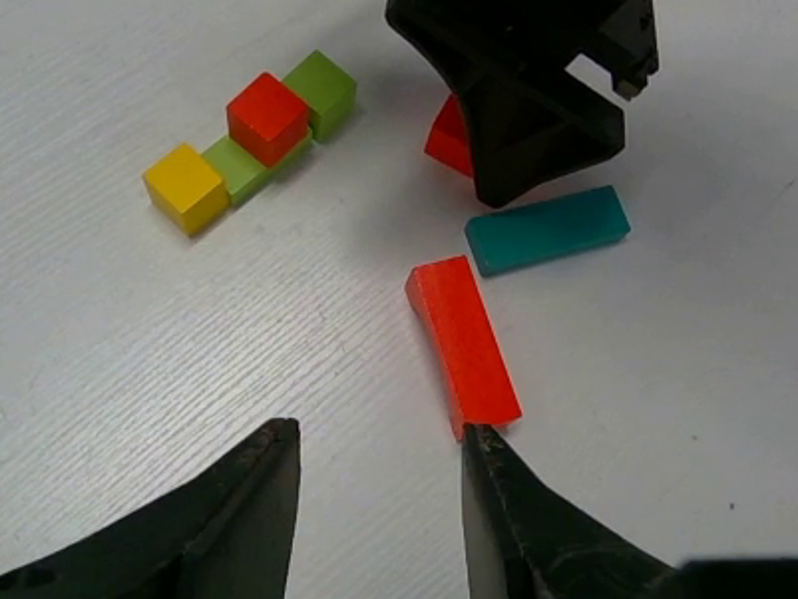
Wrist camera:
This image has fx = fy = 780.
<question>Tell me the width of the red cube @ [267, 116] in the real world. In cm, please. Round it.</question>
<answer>About 3 cm.</answer>
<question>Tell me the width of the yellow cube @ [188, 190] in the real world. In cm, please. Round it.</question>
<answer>About 3 cm.</answer>
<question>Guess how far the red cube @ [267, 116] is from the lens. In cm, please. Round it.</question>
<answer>It's 33 cm away.</answer>
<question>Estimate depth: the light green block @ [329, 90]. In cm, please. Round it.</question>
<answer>Looks like 35 cm.</answer>
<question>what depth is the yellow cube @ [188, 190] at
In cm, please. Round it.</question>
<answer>33 cm or so.</answer>
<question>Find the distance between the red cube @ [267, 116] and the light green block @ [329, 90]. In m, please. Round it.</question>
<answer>They're about 0.04 m apart.</answer>
